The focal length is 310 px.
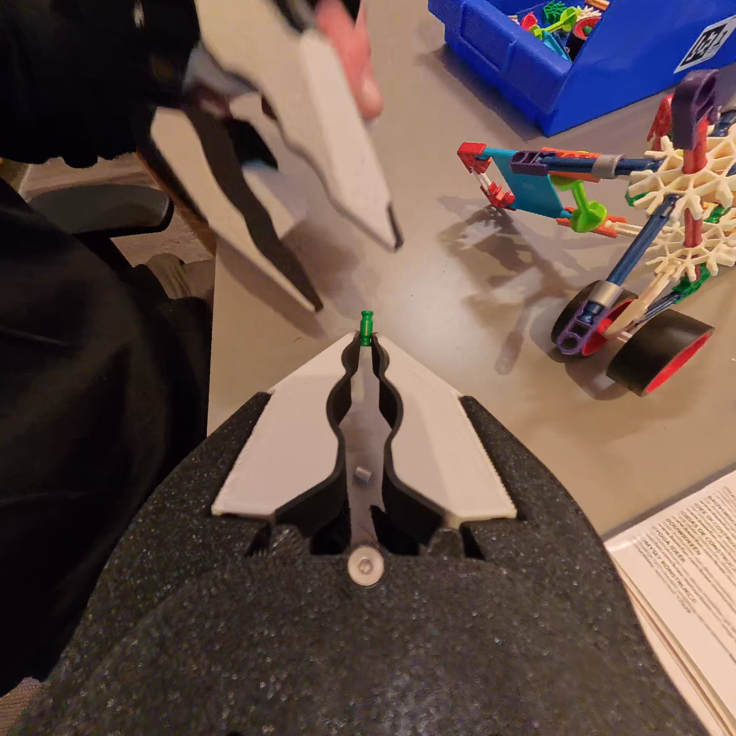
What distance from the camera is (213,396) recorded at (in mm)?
209

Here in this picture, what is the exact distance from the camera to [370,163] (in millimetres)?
107

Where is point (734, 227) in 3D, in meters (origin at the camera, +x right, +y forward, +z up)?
(0.176, 0.148, 0.068)

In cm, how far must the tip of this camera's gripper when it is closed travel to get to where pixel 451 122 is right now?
27.0

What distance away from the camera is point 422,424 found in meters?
0.085

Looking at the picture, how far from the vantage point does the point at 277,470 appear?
72 mm

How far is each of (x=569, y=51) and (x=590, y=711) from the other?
47.5 centimetres

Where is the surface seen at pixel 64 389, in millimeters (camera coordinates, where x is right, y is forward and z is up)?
(-191, 194, -13)

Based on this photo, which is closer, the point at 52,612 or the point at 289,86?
the point at 289,86

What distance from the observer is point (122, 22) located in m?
0.111

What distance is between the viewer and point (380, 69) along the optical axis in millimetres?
334

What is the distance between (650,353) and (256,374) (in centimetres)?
22.1

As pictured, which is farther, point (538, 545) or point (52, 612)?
point (52, 612)

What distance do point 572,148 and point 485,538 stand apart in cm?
34.0

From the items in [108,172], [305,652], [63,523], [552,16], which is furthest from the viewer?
[108,172]

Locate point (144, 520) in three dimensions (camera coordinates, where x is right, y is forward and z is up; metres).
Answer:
(-0.045, 0.062, -0.030)

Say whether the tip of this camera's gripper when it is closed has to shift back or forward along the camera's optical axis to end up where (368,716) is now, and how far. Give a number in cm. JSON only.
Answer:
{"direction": "back", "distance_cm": 11.5}

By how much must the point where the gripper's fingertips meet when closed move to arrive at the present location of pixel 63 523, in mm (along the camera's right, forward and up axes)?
(-183, 33, -108)

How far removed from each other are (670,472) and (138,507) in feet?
1.096

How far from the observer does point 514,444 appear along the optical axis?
79mm

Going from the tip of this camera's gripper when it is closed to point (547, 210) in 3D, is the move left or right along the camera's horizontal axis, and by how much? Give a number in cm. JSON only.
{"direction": "right", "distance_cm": 12.2}

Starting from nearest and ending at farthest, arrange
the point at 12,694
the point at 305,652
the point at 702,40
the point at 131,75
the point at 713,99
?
the point at 305,652 < the point at 713,99 < the point at 131,75 < the point at 702,40 < the point at 12,694

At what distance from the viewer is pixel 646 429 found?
0.179 meters

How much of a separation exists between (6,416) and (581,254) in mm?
376

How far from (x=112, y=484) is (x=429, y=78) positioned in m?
0.460

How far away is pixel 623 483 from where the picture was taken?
0.170 metres
